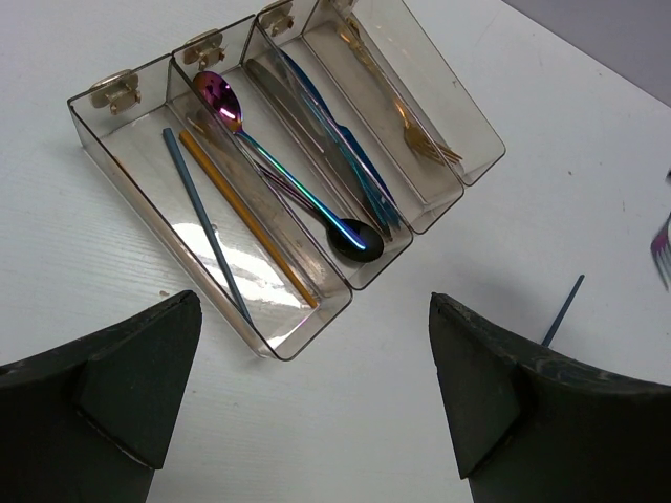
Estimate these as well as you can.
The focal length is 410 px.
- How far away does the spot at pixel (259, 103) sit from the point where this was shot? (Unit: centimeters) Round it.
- 39 centimeters
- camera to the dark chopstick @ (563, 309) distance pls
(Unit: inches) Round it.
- 19 inches
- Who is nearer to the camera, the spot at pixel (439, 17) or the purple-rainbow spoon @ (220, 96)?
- the purple-rainbow spoon @ (220, 96)
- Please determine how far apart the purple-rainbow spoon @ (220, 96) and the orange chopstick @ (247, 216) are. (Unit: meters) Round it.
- 0.10 meters
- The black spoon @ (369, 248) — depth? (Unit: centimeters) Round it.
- 39 centimeters
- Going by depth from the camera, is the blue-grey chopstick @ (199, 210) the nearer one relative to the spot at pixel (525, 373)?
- no
